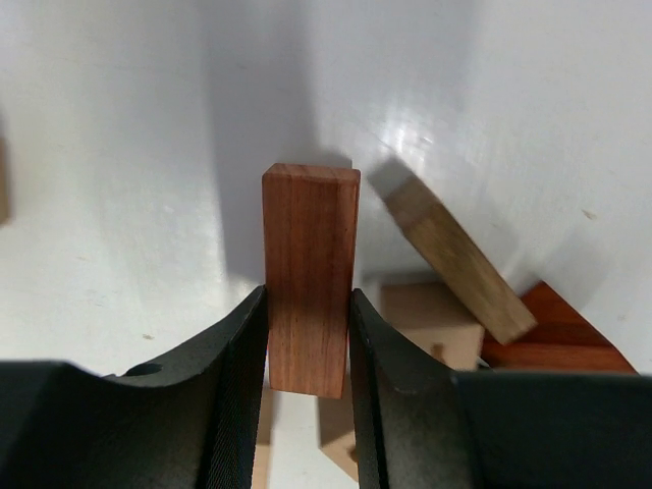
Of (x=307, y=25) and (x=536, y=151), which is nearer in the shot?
(x=307, y=25)

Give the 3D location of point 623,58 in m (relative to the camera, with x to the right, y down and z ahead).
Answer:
(0.095, -0.060, 0.125)

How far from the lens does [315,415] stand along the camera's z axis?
0.19 meters

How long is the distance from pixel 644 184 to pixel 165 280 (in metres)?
0.18

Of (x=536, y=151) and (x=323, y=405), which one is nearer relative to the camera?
(x=536, y=151)

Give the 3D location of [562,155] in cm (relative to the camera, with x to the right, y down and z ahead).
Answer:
(8.3, -3.2, 13.8)

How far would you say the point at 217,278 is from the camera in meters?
0.15

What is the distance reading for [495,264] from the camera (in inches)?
6.17

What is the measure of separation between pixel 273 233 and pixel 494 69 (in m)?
0.09

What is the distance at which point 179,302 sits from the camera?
0.510ft

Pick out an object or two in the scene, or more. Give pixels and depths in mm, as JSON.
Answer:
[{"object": "reddish-brown cuboid block", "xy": [310, 270], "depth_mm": 133}, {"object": "red-orange wedge", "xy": [556, 332], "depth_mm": 142}, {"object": "tilted tan block", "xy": [456, 260], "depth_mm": 121}, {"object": "tan cube", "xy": [433, 321], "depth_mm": 136}]

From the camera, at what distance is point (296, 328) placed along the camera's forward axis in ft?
0.47

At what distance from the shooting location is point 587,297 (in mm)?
167

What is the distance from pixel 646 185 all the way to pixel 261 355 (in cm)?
15.1

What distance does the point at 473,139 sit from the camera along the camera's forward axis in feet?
0.44

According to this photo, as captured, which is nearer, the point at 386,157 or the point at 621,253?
the point at 386,157

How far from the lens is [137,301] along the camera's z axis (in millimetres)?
154

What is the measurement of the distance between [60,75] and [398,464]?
5.33 inches
